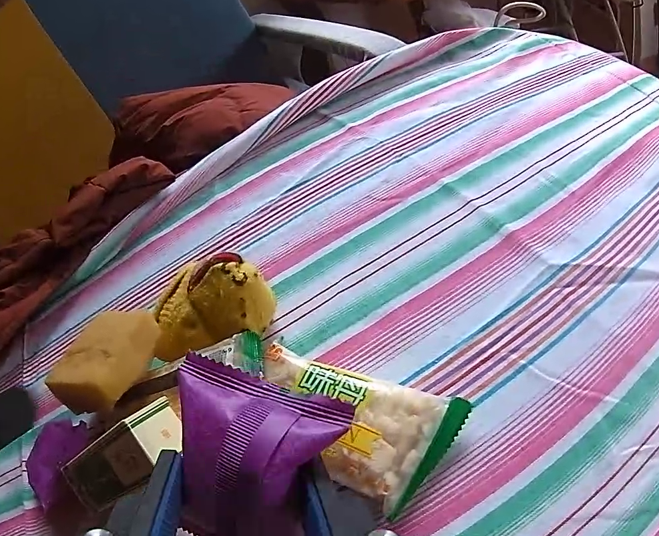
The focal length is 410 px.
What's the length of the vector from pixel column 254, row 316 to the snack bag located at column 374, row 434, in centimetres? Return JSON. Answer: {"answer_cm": 8.8}
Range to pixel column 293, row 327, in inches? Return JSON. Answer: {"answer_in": 9.3}
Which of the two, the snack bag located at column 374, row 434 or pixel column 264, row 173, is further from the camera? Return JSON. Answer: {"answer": "pixel column 264, row 173"}
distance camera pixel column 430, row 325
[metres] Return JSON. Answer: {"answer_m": 0.217}
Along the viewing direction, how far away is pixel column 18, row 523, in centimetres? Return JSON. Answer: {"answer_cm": 17.2}
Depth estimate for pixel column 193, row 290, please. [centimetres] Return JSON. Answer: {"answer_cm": 21.1}
